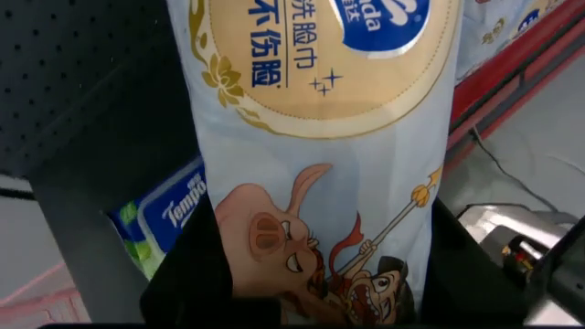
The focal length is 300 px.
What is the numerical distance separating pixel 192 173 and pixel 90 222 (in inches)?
7.55

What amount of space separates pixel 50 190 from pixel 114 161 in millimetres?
108

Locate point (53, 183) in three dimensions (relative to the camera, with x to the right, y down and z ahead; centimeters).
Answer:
(-33.6, 2.2, 42.7)

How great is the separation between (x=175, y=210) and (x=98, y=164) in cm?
19.2

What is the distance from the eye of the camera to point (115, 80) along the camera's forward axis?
16.24 inches

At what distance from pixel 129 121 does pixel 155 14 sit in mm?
146

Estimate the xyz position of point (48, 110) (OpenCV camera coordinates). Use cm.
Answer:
(-31.5, -7.5, 39.2)

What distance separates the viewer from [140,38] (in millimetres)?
391

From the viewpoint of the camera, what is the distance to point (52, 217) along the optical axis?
411 mm

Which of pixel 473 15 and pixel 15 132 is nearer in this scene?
pixel 473 15

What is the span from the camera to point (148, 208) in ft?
1.036

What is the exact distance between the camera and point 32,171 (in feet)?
1.447

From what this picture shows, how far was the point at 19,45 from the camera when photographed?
0.324 meters

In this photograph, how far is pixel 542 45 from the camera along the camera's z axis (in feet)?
1.129

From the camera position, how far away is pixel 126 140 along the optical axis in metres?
0.415

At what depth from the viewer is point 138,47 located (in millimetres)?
397

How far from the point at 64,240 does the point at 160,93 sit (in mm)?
232

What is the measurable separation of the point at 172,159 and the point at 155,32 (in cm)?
16.9

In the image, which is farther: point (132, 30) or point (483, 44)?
point (132, 30)

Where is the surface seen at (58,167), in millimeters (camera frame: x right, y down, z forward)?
(-334, 0, 433)

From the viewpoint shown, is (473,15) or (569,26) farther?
(569,26)
